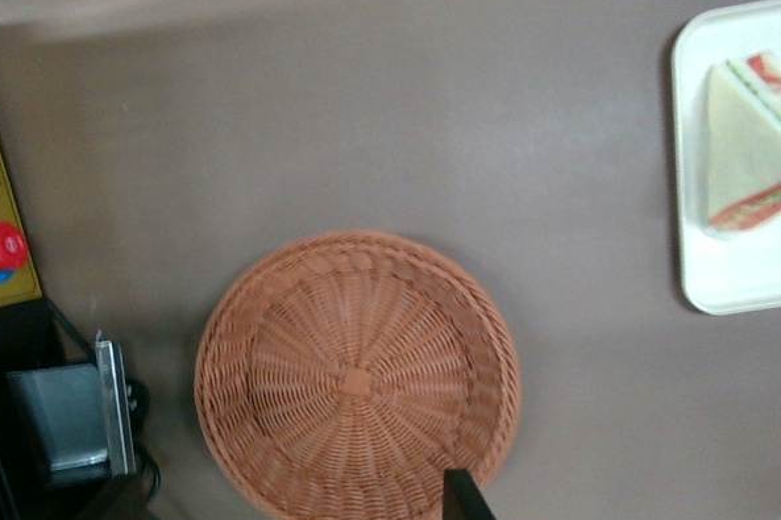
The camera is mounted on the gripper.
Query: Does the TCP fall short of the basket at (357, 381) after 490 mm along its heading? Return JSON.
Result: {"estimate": false}
